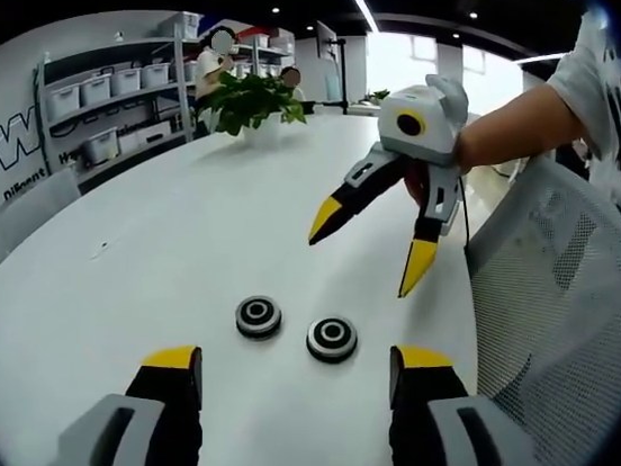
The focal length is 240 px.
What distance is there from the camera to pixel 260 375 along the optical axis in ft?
0.559

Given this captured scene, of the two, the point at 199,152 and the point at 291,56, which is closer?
the point at 199,152

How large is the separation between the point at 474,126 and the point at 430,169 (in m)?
0.117

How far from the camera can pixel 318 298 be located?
0.795ft

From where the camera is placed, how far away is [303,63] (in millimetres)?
4629

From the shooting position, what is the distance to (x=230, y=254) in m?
0.306

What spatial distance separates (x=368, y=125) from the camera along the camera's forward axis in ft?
3.970

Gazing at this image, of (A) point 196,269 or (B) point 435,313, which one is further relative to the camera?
(A) point 196,269

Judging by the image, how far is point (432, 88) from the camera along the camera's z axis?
0.546 ft

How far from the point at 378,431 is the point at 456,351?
4.18 inches

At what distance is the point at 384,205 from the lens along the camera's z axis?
1.353ft

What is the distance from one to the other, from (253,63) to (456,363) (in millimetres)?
3987

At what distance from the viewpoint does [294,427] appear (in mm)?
133

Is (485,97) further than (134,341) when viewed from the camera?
Yes

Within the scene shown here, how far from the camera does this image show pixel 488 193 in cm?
220.7

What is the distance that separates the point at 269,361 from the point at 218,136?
1.208 metres

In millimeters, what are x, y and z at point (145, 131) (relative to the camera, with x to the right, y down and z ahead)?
(-1667, -1056, 1835)

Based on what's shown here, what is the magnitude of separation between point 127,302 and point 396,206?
0.447 meters

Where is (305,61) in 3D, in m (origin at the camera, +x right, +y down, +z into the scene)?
(-0.098, -4.080, 4.587)

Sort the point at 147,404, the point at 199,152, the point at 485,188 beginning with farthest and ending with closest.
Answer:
the point at 485,188, the point at 199,152, the point at 147,404

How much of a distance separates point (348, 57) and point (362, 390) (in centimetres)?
611.5

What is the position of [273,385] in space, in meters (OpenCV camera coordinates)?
(-0.029, 0.123, 0.163)

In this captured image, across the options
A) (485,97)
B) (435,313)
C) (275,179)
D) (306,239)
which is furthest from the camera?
(485,97)
